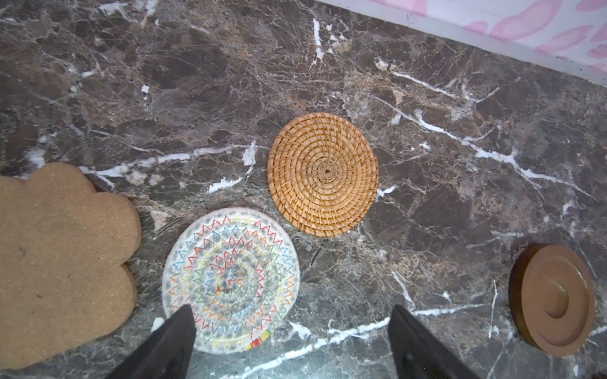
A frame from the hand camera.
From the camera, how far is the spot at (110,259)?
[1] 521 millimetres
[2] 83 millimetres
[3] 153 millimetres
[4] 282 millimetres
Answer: 3
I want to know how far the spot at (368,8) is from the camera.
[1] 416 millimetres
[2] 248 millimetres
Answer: 2
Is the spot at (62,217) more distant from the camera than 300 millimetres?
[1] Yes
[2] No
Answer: 2
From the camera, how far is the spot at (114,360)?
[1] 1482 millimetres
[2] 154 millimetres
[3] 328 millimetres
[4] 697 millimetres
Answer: 2
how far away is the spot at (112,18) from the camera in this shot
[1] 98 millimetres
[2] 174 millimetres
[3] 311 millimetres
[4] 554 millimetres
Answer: 2
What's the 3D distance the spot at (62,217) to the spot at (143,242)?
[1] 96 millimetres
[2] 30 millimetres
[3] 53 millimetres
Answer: 3
